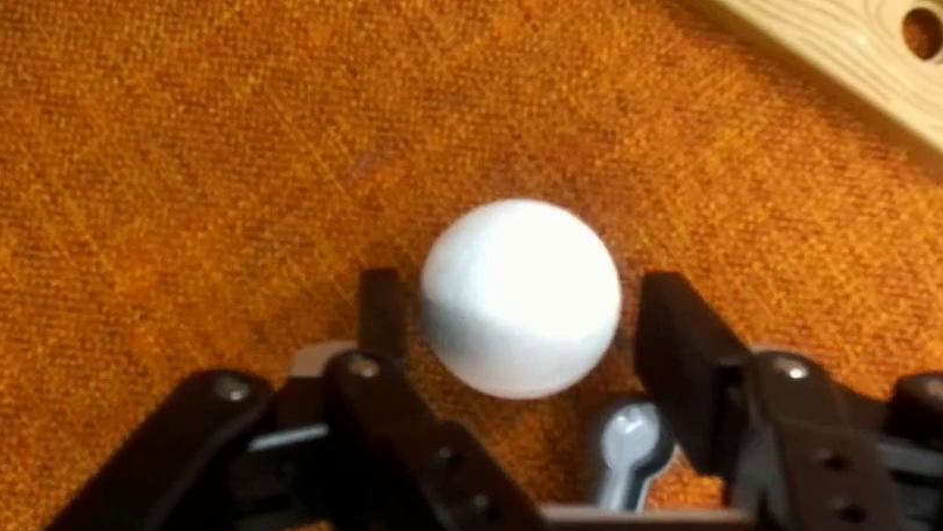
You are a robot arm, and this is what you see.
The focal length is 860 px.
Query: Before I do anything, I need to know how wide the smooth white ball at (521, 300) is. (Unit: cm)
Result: About 3.7 centimetres.
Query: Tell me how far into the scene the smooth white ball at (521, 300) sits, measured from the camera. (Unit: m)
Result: About 0.153 metres.
